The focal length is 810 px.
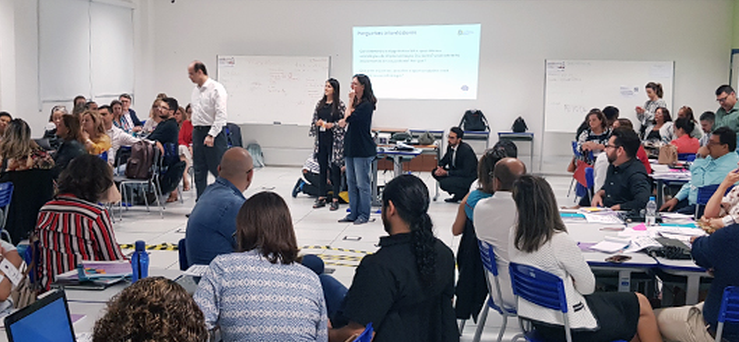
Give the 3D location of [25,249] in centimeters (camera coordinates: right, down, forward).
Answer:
(-177, 40, 415)

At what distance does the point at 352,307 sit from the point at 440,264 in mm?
376

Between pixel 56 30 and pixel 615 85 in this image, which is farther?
pixel 615 85

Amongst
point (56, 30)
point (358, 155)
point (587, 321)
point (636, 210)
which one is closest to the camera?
point (587, 321)

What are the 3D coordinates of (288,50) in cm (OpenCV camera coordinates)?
(-142, -210, 1418)

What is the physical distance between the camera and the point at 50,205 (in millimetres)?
3995

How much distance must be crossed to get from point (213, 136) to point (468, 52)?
21.5 ft

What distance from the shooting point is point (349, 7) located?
1393 cm

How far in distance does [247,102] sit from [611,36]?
6221 millimetres

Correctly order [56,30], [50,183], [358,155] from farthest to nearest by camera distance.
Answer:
[56,30]
[358,155]
[50,183]

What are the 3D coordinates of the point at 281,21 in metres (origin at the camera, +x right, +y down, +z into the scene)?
(-1.53, -2.60, 14.12)

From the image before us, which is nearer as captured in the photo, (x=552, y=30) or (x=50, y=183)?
(x=50, y=183)

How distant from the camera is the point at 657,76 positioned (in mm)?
13418

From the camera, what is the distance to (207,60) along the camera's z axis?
47.0 ft

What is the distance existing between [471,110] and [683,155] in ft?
16.6

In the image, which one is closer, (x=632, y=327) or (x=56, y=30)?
(x=632, y=327)

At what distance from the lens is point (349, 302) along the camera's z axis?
9.41ft

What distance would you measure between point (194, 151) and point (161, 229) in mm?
950

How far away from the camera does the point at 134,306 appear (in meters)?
1.82

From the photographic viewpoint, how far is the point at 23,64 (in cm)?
1015

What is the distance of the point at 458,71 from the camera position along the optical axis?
13908 millimetres

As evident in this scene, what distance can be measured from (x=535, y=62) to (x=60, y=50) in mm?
7548

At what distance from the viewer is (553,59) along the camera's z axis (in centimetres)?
1370
